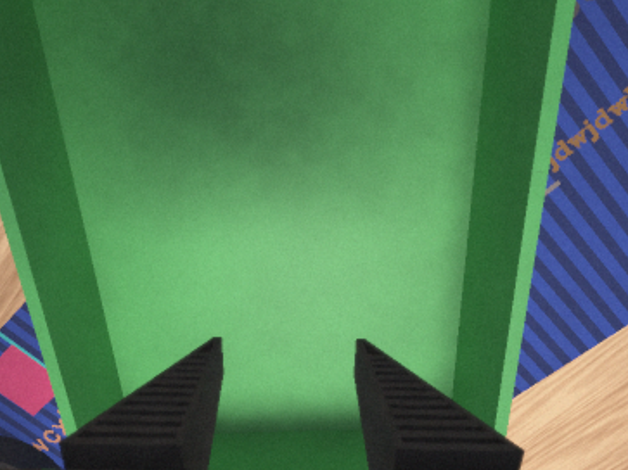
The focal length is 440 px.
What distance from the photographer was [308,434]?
0.875ft

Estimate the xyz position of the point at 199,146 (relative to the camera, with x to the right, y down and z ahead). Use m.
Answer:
(-0.055, -0.042, 0.204)

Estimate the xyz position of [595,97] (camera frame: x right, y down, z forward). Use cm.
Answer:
(12.7, -6.3, 21.1)

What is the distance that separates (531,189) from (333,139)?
86 mm

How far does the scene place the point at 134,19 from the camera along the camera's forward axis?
18.3cm

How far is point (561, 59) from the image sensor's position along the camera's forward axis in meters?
0.152

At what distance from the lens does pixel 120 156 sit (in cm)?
20.3

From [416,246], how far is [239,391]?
132 mm

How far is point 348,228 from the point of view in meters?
0.223

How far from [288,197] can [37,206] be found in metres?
0.111

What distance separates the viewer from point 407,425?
0.101m

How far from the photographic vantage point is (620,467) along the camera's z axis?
11.67 inches

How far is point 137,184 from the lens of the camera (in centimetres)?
20.8
